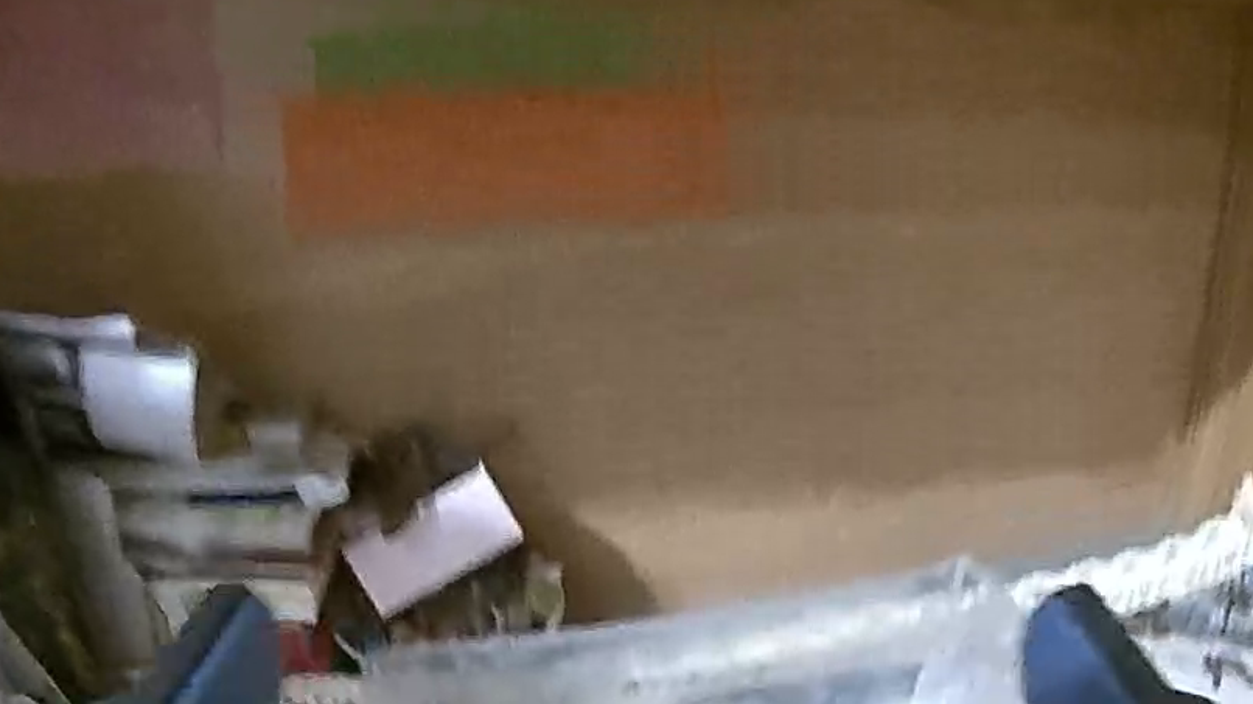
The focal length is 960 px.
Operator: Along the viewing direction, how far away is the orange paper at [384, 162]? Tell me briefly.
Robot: 407 mm from the camera.
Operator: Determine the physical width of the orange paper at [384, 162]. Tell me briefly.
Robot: Around 58 mm, I'd say.
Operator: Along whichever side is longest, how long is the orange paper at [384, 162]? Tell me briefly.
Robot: I make the orange paper at [384, 162] about 202 mm.
